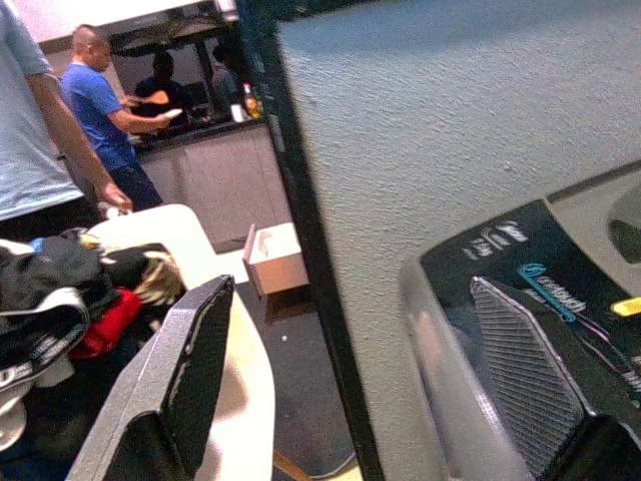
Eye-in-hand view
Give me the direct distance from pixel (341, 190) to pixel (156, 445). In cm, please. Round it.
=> Somewhere around 41 cm.
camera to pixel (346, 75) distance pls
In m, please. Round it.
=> I'd estimate 0.43 m.
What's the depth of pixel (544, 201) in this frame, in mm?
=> That's 309 mm.
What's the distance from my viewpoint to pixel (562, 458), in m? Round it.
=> The depth is 0.07 m.
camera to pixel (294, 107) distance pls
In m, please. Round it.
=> That's 0.44 m.
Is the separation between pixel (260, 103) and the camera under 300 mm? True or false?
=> false
